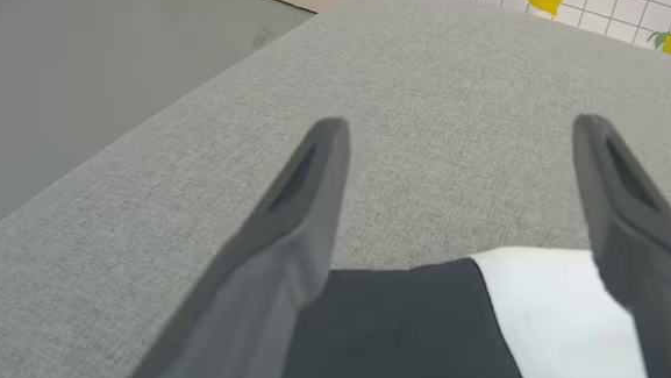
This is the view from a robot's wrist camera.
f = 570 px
Who is nearer to the camera, pixel [654, 302] or pixel [198, 23]?
Pixel [654, 302]

How far does pixel [469, 307] lie from the point of view of this shot (centimeters)? A rough figure will do. Write numbers in words.
Twenty-four centimetres

Give me the depth of pixel [406, 21]. (in centimeters) A rough figure will do. Write numbers in words.
Forty-five centimetres

ok so pixel [668, 280] and pixel [558, 50], which one is further away from the camera in this shot
Pixel [558, 50]

Estimate depth: pixel [78, 98]. (in centimeters) A rough figure will do. Write numbers in words.
Ninety-eight centimetres

Give an estimate of the distance between pixel [668, 280] and pixel [406, 21]. (in centimeters) A rough figure will do. Write numbers in words.
Forty-two centimetres

